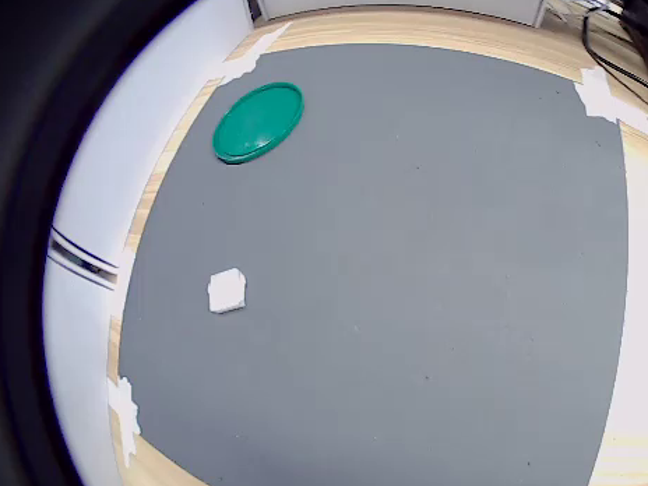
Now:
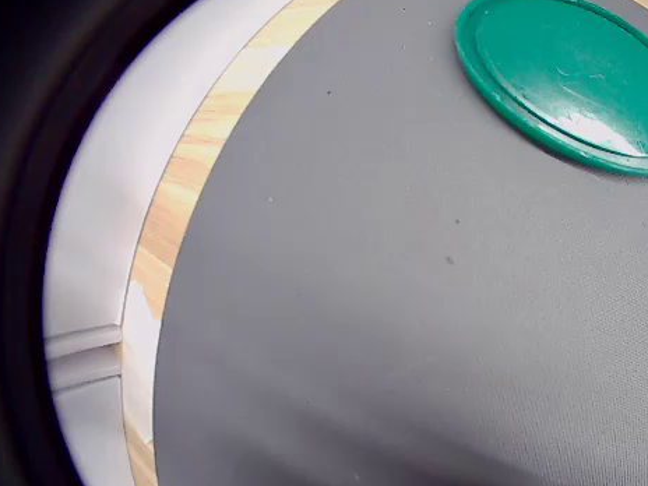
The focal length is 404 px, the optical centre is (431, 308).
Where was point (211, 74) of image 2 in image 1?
[152, 164]
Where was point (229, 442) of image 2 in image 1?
[149, 285]
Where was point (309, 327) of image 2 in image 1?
[173, 233]
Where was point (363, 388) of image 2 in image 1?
[183, 245]
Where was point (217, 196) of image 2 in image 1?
[155, 207]
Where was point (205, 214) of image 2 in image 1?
[152, 213]
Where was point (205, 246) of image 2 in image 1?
[151, 223]
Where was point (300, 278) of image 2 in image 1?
[173, 221]
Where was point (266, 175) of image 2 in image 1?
[168, 197]
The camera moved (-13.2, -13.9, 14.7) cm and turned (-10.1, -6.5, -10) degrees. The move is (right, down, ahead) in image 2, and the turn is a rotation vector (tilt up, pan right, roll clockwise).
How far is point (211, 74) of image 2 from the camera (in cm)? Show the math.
In image 1: (152, 164)
Lens distortion: too large to triangulate
Depth by eye ≈ 9.5 cm
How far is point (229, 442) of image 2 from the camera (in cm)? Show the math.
In image 1: (149, 285)
Lens distortion: too large to triangulate
Depth by eye ≈ 9.7 cm
